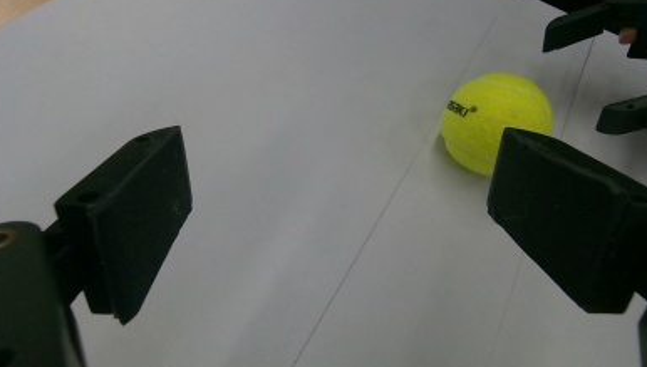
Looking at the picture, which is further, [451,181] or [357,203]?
[451,181]

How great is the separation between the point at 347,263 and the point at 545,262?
0.466ft

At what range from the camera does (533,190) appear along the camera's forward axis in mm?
84

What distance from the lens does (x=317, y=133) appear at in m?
0.256

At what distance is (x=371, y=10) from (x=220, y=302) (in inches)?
11.01

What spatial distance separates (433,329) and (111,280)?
184mm

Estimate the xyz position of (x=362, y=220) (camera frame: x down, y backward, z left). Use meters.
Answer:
(0.023, -0.231, -0.025)

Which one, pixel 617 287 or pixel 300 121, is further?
pixel 300 121

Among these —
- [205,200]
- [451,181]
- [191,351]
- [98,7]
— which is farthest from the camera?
[98,7]

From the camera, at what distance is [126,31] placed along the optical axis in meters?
0.271

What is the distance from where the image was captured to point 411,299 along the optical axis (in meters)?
0.213

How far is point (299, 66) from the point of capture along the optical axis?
0.930 ft

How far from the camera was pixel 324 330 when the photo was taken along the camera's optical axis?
19.7 centimetres

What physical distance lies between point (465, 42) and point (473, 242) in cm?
19.5

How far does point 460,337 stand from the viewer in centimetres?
20.8

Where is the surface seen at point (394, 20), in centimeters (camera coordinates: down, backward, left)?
(-14.9, -33.1, -6.5)

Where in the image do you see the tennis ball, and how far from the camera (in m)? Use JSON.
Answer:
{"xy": [491, 123], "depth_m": 0.216}

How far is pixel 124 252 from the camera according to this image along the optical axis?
0.233 feet
